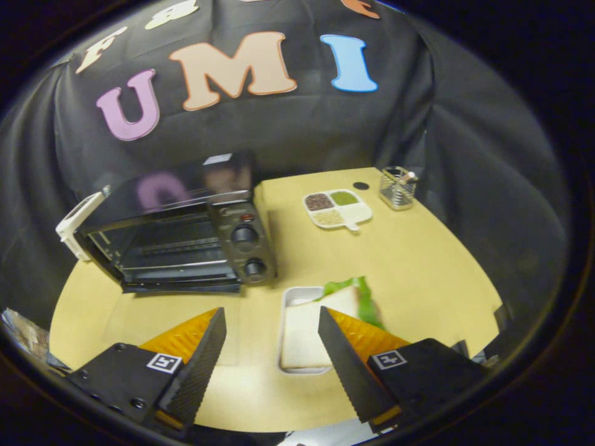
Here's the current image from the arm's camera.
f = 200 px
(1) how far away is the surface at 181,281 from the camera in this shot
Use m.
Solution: 0.312
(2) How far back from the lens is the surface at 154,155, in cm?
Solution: 57.4
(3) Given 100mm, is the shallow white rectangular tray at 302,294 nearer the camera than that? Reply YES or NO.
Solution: NO
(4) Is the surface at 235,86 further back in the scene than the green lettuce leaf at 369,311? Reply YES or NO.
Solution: YES
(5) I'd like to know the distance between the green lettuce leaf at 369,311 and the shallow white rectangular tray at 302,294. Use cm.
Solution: 13.8
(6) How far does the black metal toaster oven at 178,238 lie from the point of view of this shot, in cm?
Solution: 39.0
